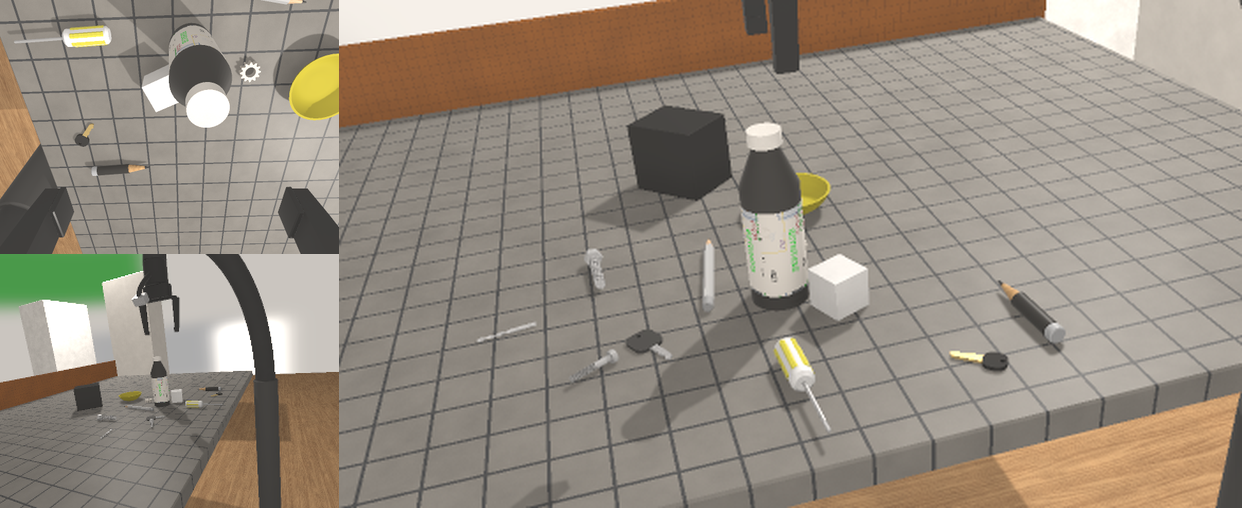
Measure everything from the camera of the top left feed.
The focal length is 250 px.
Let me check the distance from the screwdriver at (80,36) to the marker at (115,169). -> 8.2 in.
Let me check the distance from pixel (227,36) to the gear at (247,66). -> 1.8 in.
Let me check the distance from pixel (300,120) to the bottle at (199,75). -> 10.0 in.
